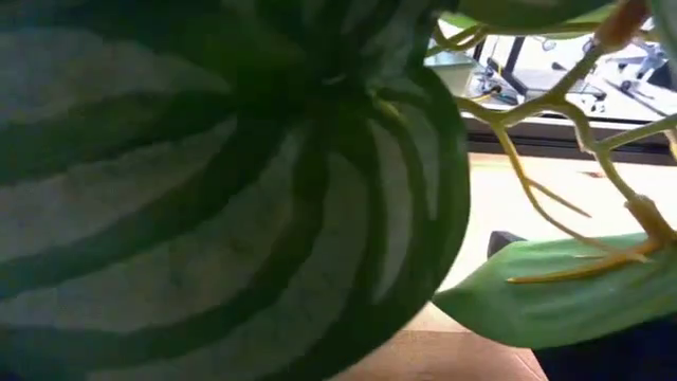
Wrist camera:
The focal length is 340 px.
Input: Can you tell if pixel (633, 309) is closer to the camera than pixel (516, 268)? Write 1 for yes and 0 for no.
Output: 1
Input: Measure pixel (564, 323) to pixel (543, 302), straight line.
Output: ~0.8 centimetres
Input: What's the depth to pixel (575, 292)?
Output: ~7.4 centimetres
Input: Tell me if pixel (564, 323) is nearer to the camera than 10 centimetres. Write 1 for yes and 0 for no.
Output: 1
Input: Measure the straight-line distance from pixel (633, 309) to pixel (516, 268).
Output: ~3.1 centimetres
